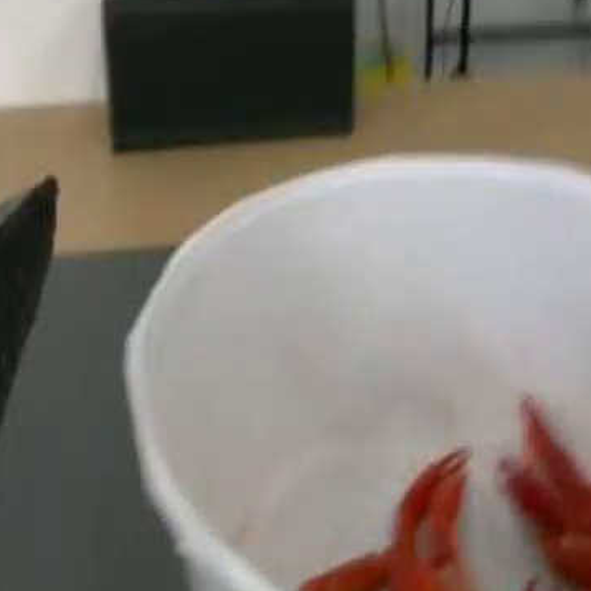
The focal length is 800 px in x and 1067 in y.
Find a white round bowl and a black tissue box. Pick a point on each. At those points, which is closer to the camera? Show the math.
White round bowl: pixel (357, 324), depth ≈ 35.2 cm
Black tissue box: pixel (213, 65), depth ≈ 64.8 cm
Comparison: 35.2 < 64.8
Closer: white round bowl
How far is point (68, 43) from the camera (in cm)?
75.3
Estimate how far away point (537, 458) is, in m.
0.314
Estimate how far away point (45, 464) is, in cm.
36.7
